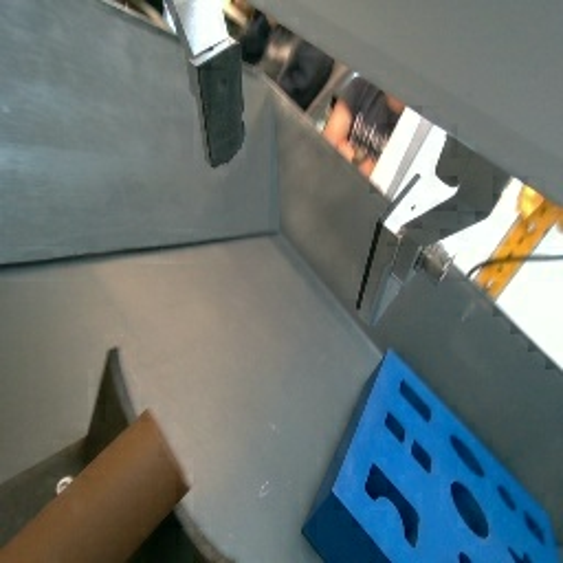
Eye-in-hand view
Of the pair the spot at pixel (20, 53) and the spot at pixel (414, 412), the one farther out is the spot at pixel (414, 412).
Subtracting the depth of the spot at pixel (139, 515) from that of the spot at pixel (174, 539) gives 3.1 centimetres.
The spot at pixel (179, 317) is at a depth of 37.1 centimetres.
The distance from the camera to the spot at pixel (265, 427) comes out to 33.9 centimetres.
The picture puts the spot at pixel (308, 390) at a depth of 40.6 centimetres.
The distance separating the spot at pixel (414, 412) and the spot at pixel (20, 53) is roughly 48.6 centimetres.
